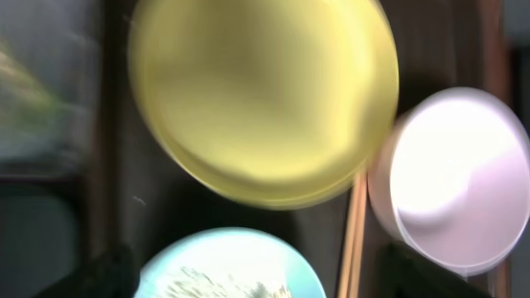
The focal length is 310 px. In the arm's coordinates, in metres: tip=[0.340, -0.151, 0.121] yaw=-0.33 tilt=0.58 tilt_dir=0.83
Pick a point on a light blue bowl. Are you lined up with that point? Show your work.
Light blue bowl: at (226, 247)
Where the gripper would land: (209, 208)
Error right in the picture ≈ 0.011 m
Error up in the picture ≈ -0.027 m
Picture right, in the arm's axes = (cos(yaw), sin(yaw)) = (cos(-0.33), sin(-0.33)) = (0.946, -0.324)
Picture up, in the arm's axes = (-sin(yaw), cos(yaw)) = (0.324, 0.946)
Move = error right × picture right + error up × picture up = 0.011 × (0.946, -0.324) + (-0.027) × (0.324, 0.946) = (0.002, -0.029) m
New position = tip + move = (0.340, -0.151) + (0.002, -0.029) = (0.342, -0.180) m
Length of the move = √(0.002² + (-0.029)²) = 0.029 m
Lined up (within 0.02 m)? 0.029 ≥ 0.02, so no
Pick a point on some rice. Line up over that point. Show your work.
Rice: at (196, 295)
Where the gripper would land: (209, 208)
Error right in the picture ≈ -0.008 m
Error up in the picture ≈ -0.058 m
Picture right, in the arm's axes = (cos(yaw), sin(yaw)) = (cos(-0.33), sin(-0.33)) = (0.946, -0.324)
Picture up, in the arm's axes = (-sin(yaw), cos(yaw)) = (0.324, 0.946)
Move = error right × picture right + error up × picture up = -0.008 × (0.946, -0.324) + (-0.058) × (0.324, 0.946) = (-0.026, -0.052) m
New position = tip + move = (0.340, -0.151) + (-0.026, -0.052) = (0.314, -0.203) m
Length of the move = √((-0.026)² + (-0.052)²) = 0.058 m
Already lined up (within 0.02 m)? 0.058 ≥ 0.02, so no
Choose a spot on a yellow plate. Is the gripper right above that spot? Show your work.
Yellow plate: at (265, 62)
Where the gripper would land: (209, 208)
Error right in the picture ≈ 0.038 m
Error up in the picture ≈ 0.105 m
Picture right, in the arm's axes = (cos(yaw), sin(yaw)) = (cos(-0.33), sin(-0.33)) = (0.946, -0.324)
Picture up, in the arm's axes = (-sin(yaw), cos(yaw)) = (0.324, 0.946)
Move = error right × picture right + error up × picture up = 0.038 × (0.946, -0.324) + 0.105 × (0.324, 0.946) = (0.070, 0.087) m
New position = tip + move = (0.340, -0.151) + (0.070, 0.087) = (0.410, -0.064) m
Length of the move = √(0.070² + 0.087²) = 0.112 m
Lined up (within 0.02 m)? 0.112 ≥ 0.02, so no
